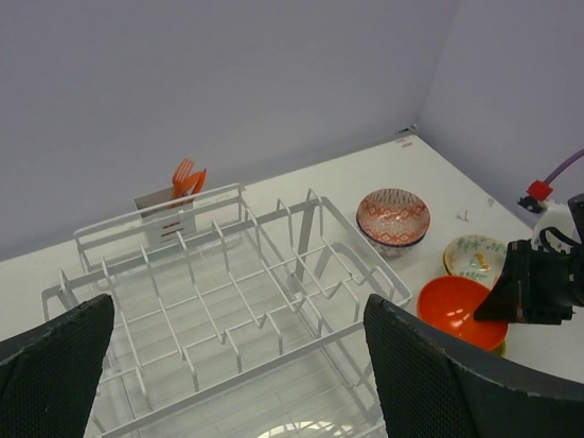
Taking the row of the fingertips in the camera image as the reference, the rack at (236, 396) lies below it.
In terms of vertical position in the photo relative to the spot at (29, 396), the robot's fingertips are further up.
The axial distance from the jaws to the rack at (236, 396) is 5.9in.
